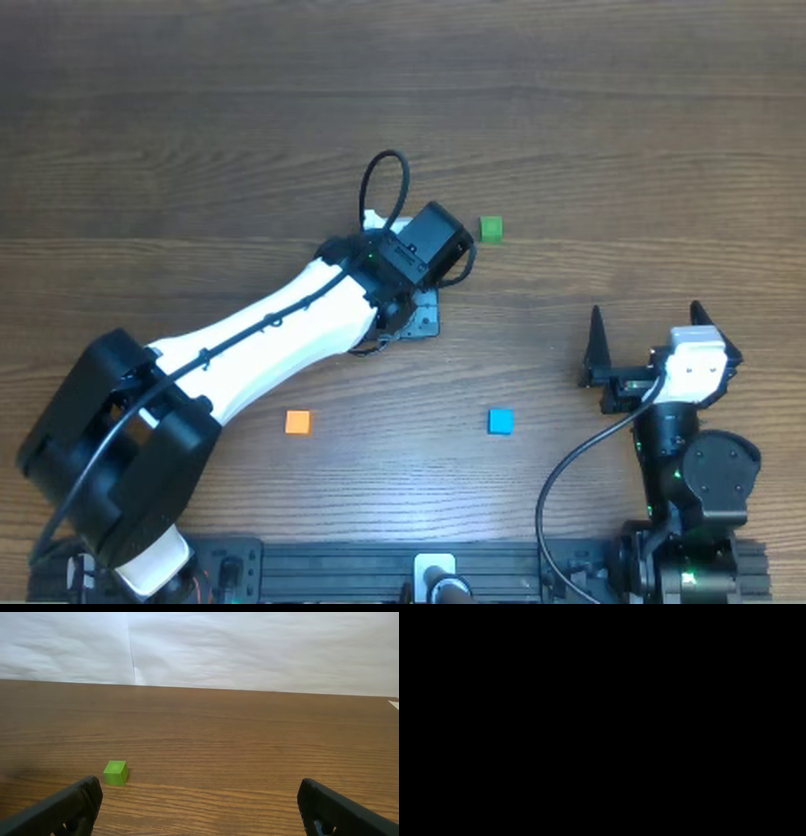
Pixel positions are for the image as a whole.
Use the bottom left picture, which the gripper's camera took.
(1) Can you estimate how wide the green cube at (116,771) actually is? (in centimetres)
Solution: 3.6 centimeters
